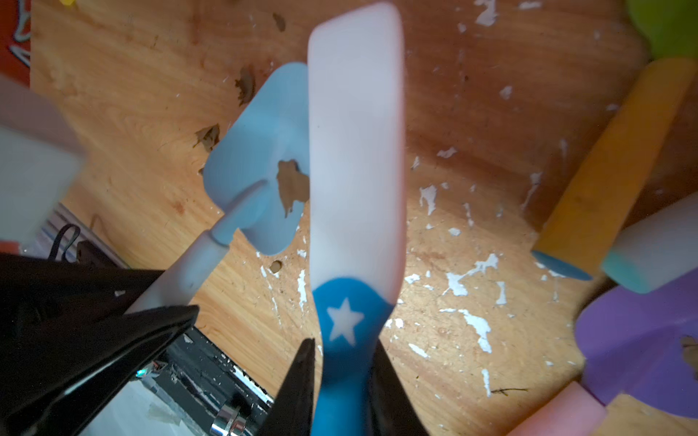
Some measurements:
Could you estimate how far the spot at pixel (72, 386) is from the camera in cm? Leave out the unit. 8.9
Note to self: check how much farther the spot at pixel (606, 338) is from the camera than the white scraper at (354, 151). Measure in cm. Leave out the unit. 7.0
Check whether the distance from the camera to the spot at pixel (525, 259) is below 20 cm. Yes.
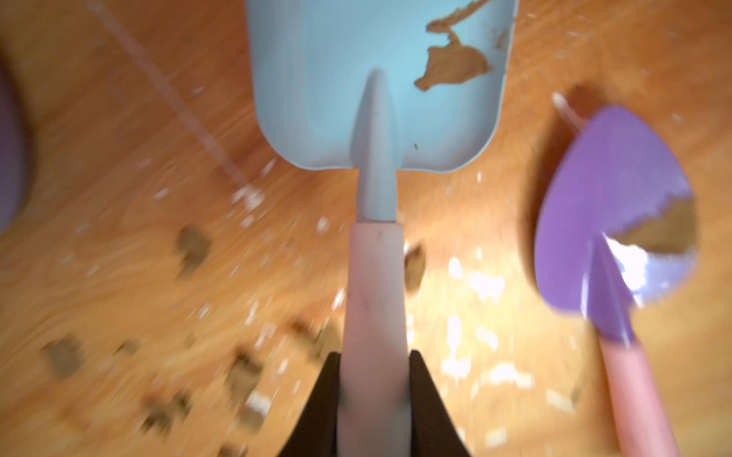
Could you estimate how far the spot at pixel (658, 52) is from the camera in cm? Leave out the unit. 11.5
Check whether the distance from the camera to the spot at pixel (572, 161) is below 8 cm. No.
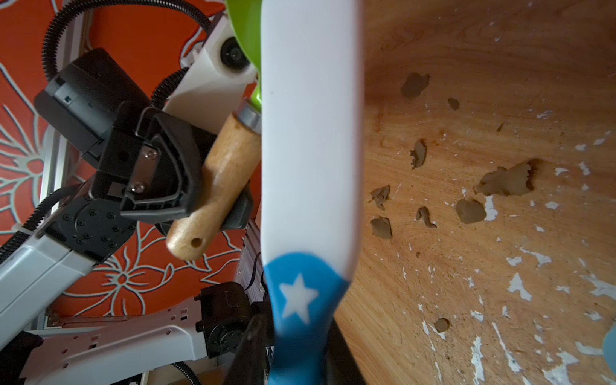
Could you estimate how far the spot at pixel (507, 313) is from the camera in cm? Leave out the unit. 19.7
Check whether the distance from the camera to the wooden handle at (222, 176) is below 28 cm. Yes.
